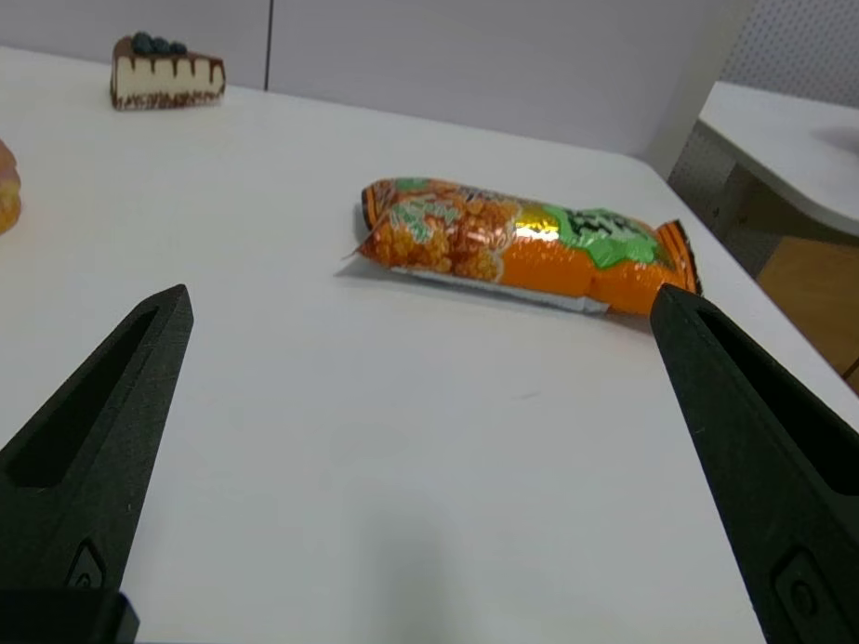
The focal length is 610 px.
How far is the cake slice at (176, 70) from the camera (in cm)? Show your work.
Actual size ≈ 9.2 cm
Edge pixels: (112, 70), (223, 70)
Size in pixels = 223 - 112 = 111 px
Distance from the camera = focal length × actual size / size in pixels = 610 × 9.2 / 111 = 50.6 cm
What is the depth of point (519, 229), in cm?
34.1
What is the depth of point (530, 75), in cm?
58.5
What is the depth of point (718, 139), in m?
0.759
